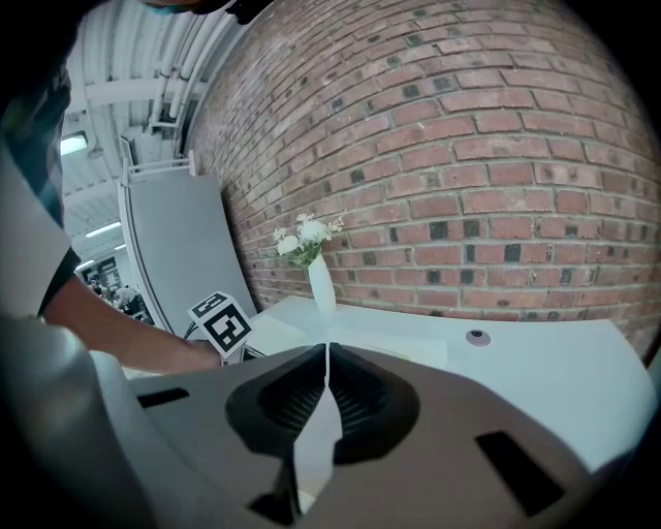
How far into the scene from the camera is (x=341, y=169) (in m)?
0.404

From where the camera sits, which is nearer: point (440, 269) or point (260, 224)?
point (440, 269)

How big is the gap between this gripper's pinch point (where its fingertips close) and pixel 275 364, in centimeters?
3.8

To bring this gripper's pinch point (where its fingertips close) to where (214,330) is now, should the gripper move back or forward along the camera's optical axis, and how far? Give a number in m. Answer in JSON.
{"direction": "forward", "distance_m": 0.066}

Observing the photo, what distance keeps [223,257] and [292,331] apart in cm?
64.0

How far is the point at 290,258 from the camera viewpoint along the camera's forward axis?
0.460 metres

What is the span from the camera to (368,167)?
1.182 feet

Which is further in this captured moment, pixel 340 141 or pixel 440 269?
pixel 340 141

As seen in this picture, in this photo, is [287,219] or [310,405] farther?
[287,219]

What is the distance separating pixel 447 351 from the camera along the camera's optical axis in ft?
0.841

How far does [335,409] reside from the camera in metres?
0.206

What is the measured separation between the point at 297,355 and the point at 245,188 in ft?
2.833

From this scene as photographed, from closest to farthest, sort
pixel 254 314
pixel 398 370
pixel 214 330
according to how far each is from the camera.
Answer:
pixel 398 370 → pixel 214 330 → pixel 254 314

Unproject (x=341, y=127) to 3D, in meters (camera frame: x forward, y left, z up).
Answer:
(0.352, -0.033, 0.390)

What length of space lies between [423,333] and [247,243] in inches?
36.80

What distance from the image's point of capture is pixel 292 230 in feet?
1.955

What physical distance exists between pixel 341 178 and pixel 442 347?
0.497 m

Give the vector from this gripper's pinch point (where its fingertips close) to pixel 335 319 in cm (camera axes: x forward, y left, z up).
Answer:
(37.3, -2.5, -11.6)

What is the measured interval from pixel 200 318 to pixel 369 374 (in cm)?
21.5

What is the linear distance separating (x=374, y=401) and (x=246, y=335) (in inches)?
7.92

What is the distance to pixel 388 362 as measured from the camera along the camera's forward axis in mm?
81

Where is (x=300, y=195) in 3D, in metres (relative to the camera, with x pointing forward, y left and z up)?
(0.518, 0.104, 0.250)

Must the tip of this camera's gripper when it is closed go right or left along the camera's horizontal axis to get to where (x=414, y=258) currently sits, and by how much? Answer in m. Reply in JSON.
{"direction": "right", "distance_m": 0.227}

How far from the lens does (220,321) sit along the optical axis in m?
0.182

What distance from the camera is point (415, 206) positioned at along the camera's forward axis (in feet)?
1.088

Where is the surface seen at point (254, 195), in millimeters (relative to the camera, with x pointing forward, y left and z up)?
(670, 359, 340)

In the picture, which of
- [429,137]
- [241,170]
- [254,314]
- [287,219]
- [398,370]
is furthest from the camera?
[254,314]
